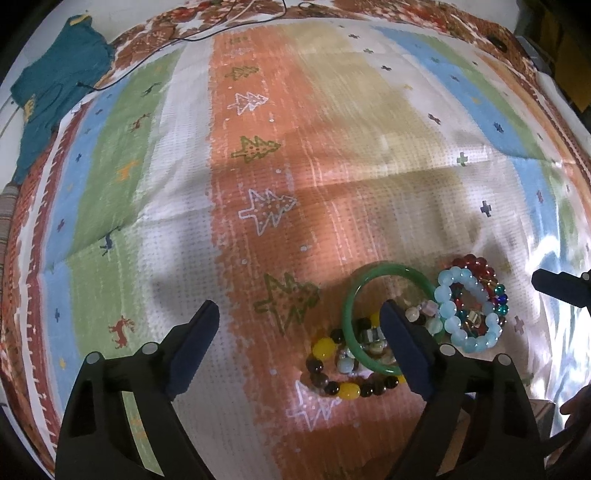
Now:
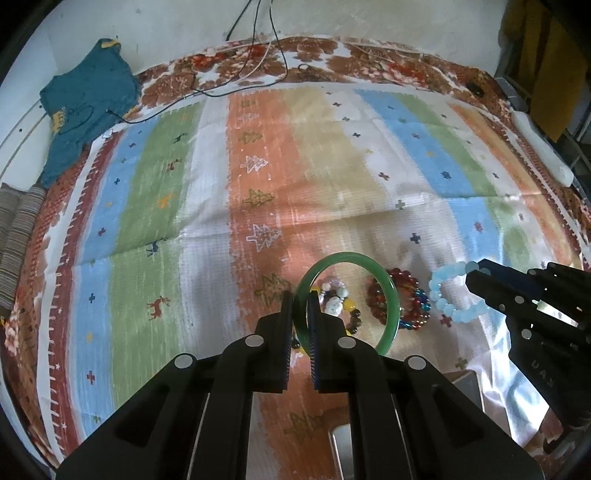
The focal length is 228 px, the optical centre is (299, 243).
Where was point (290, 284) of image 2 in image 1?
[317, 290]
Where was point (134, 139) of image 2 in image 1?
[102, 105]
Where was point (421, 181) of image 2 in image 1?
[476, 131]
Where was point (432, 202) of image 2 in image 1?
[496, 159]
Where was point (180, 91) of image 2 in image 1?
[157, 45]
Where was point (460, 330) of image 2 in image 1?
[530, 336]
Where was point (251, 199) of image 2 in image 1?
[245, 151]
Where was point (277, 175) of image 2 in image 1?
[283, 114]
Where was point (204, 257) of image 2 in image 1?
[174, 251]
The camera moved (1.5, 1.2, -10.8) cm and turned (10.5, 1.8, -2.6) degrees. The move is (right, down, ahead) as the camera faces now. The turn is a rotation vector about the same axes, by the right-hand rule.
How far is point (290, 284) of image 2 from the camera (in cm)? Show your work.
In image 1: (317, 290)
Lens distortion: small
With the camera's turn undone = (317, 290) rotated by (-10.5, -1.8, 2.6) degrees = (307, 336)
Shift in y = 336 − 284 = 52 px
Pixels from centre = 336 − 243 = 93 px
Depth = (focal length × move down − pixels from centre × move ahead) ÷ shift = (228 × 1.2 − 93 × (-10.8)) ÷ 52 = (273.6 − (-1004.4)) ÷ 52 = 1278 ÷ 52 = 24.6 cm
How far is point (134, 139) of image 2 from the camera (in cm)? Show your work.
In image 1: (102, 105)
Lens distortion: too large to triangulate
Depth ≈ 37.7 cm
